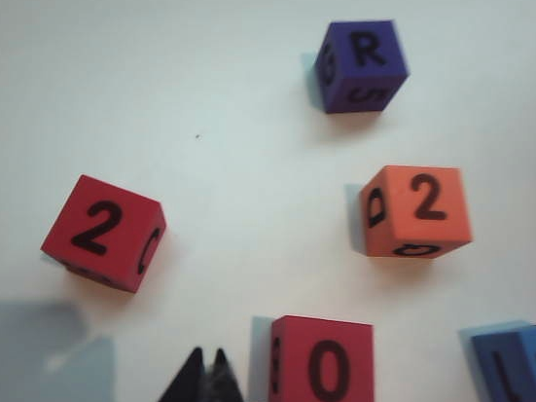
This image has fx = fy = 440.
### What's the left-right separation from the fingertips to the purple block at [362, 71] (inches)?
right: 3.4 inches

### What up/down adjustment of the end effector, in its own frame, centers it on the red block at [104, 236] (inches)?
down: 2.6 inches

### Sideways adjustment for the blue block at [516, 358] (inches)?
right: 6.5 inches

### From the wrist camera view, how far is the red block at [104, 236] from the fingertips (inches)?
6.9 inches

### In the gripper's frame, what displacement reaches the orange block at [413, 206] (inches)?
right: 4.4 inches / down: 2.6 inches / forward: 6.9 inches

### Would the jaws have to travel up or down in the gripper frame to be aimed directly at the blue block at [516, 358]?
down

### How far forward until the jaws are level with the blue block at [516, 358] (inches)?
4.6 inches

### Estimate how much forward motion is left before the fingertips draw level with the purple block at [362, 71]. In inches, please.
10.0 inches

